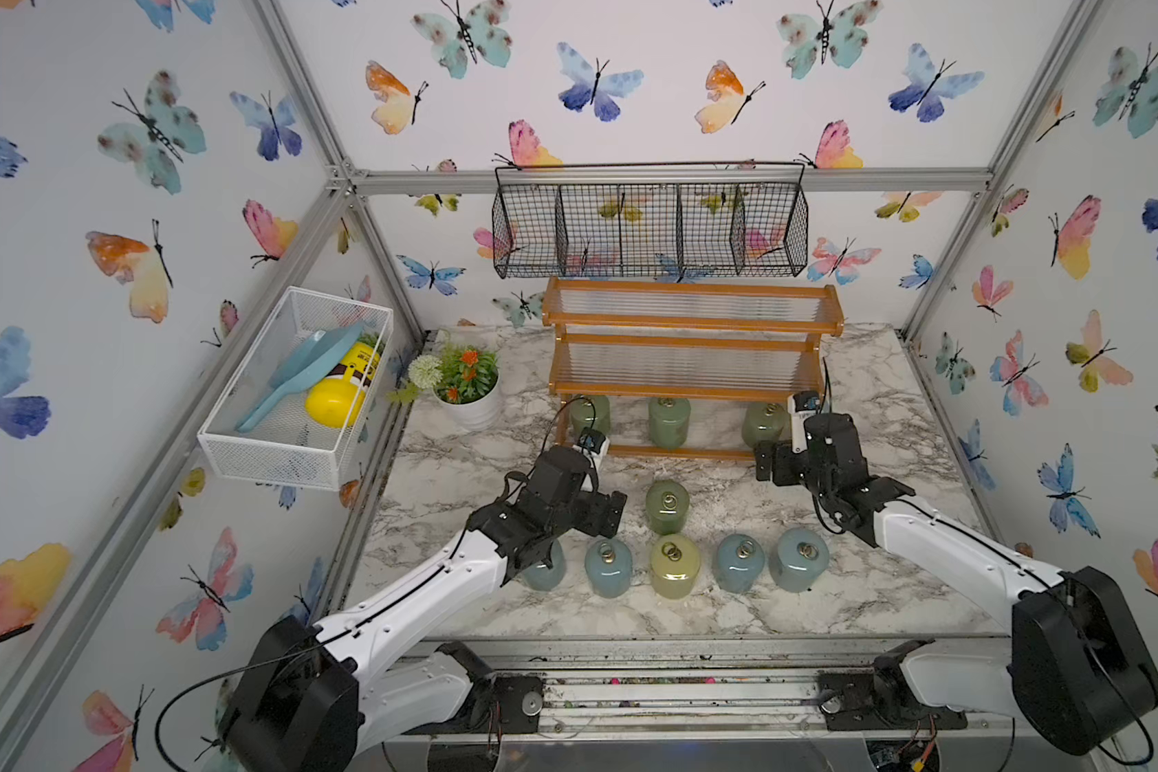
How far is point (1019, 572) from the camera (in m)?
0.471
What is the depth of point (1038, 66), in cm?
82.4
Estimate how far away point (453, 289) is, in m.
1.175
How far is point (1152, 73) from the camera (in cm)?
67.6
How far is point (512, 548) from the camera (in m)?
0.568
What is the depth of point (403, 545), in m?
0.915
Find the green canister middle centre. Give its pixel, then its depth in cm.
(666, 502), 86.4 cm
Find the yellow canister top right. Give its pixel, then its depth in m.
(675, 561), 0.801 m
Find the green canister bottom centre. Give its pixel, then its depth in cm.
(670, 416), 97.0 cm
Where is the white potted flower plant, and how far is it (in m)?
(464, 382), 0.966 m
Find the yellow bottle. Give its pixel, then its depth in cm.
(334, 402), 71.1 cm
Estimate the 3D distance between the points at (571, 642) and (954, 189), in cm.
106.7
